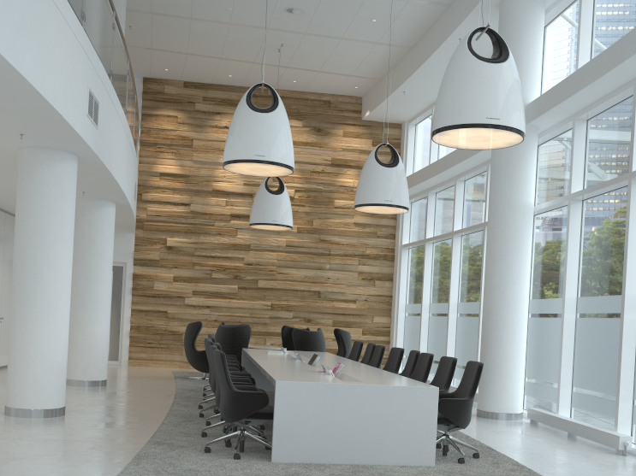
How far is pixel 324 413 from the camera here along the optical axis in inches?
262

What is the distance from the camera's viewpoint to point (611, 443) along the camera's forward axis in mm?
8186

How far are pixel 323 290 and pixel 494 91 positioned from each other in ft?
37.7

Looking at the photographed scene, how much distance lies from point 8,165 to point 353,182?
379 inches

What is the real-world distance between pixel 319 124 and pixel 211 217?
342 cm

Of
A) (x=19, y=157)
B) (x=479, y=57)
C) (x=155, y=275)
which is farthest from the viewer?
(x=155, y=275)

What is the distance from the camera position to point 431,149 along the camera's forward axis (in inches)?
662

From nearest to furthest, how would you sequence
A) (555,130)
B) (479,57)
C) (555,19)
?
(479,57)
(555,130)
(555,19)

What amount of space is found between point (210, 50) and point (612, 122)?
9.00 metres

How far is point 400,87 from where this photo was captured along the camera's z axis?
52.4 ft

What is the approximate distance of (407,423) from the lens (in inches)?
266

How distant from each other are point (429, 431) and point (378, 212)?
19.6 ft

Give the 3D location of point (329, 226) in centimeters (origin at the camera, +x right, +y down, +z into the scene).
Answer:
(29, -25, 1828)

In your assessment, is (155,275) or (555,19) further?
(155,275)

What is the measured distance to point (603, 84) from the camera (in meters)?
9.26

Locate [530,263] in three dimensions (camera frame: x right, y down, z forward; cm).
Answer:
(311, 38, 1112)

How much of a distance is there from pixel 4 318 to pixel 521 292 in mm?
10017

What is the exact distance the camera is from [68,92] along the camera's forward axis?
25.1 feet

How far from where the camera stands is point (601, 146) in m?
10.0

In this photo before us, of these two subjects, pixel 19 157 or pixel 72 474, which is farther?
pixel 19 157

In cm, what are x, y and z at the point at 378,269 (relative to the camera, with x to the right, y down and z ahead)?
(146, 77, 1830)

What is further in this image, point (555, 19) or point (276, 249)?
point (276, 249)

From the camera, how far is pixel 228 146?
30.2 ft
